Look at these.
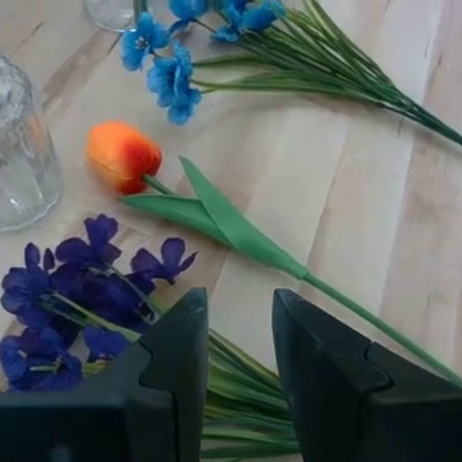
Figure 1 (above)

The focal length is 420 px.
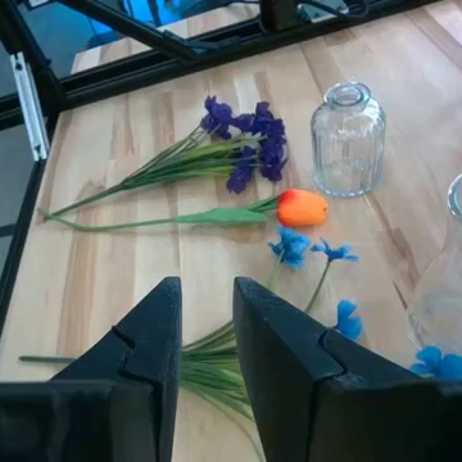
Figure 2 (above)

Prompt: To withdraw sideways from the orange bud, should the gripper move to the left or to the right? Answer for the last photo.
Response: left

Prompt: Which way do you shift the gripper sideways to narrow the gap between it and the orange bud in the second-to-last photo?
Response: left

